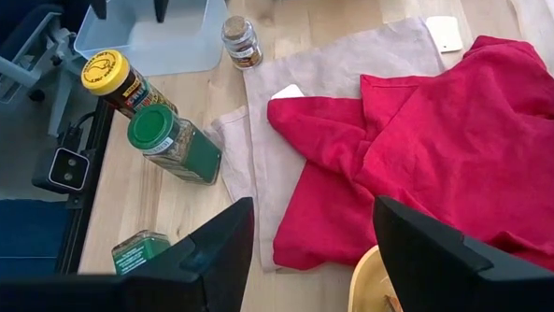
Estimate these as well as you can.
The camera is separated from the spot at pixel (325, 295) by twenty-eight centimetres.
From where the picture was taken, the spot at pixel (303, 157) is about thirty-three centimetres away.
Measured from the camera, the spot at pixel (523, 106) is twenty-nine centimetres away.
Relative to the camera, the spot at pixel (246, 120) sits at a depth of thirty-seven centimetres.
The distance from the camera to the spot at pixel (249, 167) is thirty-five centimetres.
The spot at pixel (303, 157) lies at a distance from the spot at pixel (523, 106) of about twenty-two centimetres.
